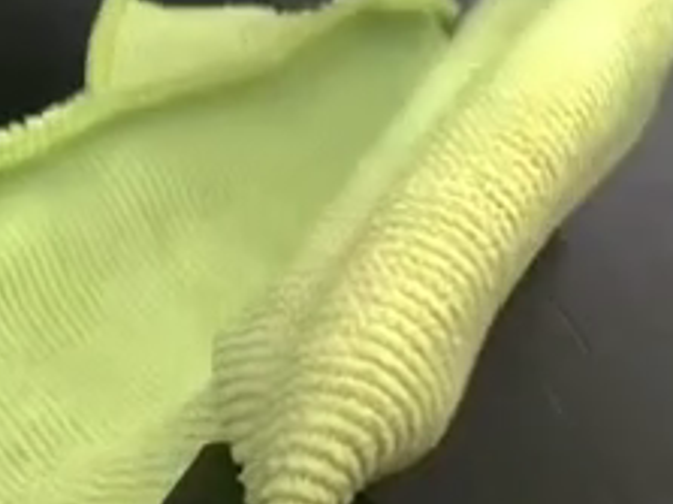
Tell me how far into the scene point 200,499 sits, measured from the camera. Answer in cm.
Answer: It's roughly 8.7cm from the lens.
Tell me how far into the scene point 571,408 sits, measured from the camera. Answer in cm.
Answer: It's roughly 21.4cm from the lens.
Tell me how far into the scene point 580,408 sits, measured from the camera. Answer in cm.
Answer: It's roughly 21.4cm from the lens.
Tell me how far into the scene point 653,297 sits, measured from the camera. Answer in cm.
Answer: It's roughly 23.8cm from the lens.
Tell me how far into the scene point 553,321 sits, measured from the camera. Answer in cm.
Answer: It's roughly 22.6cm from the lens.
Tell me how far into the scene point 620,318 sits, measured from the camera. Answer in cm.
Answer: It's roughly 23.2cm from the lens.
